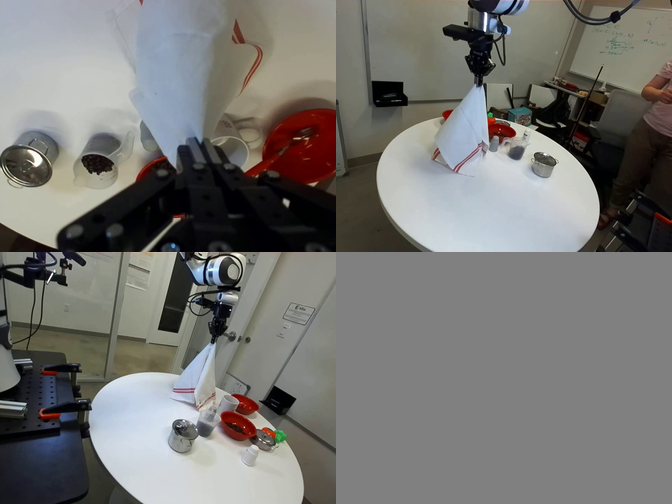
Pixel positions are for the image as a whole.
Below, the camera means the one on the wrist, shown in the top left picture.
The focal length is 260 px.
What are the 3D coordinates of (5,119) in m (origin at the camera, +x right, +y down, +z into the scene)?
(-0.325, -0.013, 0.494)

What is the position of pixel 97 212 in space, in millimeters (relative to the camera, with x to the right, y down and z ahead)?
(-26, 32, 93)

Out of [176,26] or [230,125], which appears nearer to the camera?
[176,26]

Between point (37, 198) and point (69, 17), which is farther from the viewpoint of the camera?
point (37, 198)

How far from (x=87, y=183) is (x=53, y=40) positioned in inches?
10.49

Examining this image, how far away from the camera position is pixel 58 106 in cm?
48.7

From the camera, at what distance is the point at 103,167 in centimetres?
51.2

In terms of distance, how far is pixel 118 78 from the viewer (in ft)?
1.529

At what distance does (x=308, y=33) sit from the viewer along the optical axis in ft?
1.496

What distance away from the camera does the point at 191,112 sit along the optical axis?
0.555ft

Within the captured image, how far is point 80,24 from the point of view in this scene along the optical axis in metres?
0.420

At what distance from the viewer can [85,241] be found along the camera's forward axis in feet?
0.261

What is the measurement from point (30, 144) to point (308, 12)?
1.755 feet

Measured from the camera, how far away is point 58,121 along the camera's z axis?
19.74 inches

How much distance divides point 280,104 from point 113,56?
0.329m

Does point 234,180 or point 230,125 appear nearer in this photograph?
point 234,180

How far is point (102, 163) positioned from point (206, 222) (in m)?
0.448
